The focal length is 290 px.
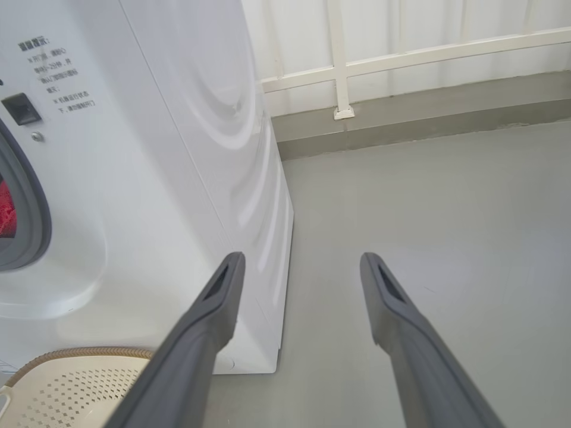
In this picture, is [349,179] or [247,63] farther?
[349,179]

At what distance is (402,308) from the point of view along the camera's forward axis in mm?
78

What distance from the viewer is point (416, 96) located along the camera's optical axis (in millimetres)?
1207

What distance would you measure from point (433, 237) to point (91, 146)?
0.681 m

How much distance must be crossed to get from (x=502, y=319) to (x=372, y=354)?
0.790 ft

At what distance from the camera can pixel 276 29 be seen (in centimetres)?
110.0

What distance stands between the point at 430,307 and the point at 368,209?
0.341 meters

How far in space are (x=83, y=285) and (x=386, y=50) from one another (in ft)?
3.891

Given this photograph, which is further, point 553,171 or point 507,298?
point 553,171

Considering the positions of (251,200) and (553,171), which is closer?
(251,200)

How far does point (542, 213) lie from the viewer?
2.170 feet

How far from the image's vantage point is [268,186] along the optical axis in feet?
1.920

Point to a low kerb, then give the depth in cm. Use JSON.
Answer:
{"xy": [460, 101], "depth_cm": 107.0}

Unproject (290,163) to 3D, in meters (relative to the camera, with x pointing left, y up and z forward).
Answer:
(-0.017, 0.193, 1.140)

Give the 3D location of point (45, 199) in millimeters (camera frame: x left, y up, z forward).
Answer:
(245, 15, 299)

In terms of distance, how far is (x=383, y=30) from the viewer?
1.066 metres

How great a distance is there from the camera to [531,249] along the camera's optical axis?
0.590 metres

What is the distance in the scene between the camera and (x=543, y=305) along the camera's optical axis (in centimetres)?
49.1
